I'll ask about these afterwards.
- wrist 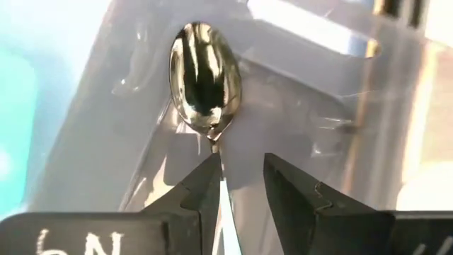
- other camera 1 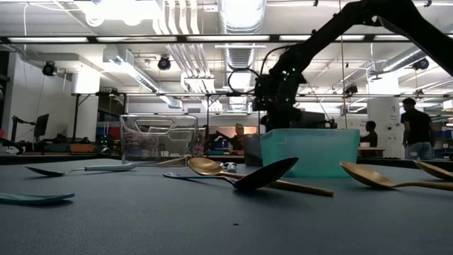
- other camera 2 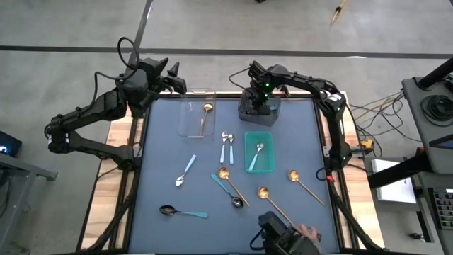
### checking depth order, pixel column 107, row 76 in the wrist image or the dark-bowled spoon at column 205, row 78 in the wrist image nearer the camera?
the dark-bowled spoon at column 205, row 78 in the wrist image

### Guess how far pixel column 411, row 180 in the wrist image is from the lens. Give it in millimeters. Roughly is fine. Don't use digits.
one hundred fifty-nine millimetres

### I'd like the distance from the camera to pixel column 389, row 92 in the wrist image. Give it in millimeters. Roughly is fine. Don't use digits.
one hundred fifty-four millimetres

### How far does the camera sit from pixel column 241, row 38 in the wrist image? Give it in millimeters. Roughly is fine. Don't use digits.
one hundred sixty-one millimetres

